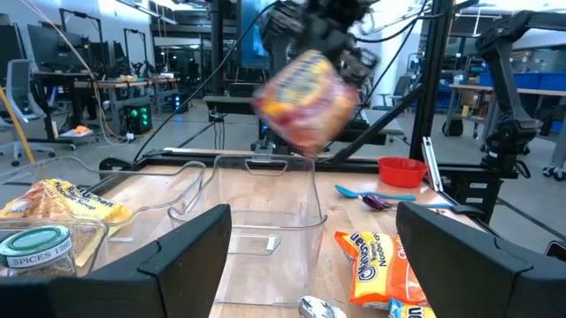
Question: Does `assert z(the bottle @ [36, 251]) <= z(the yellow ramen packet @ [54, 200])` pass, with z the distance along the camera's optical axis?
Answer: Yes

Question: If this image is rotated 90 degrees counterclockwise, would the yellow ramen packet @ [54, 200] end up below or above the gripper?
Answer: Below

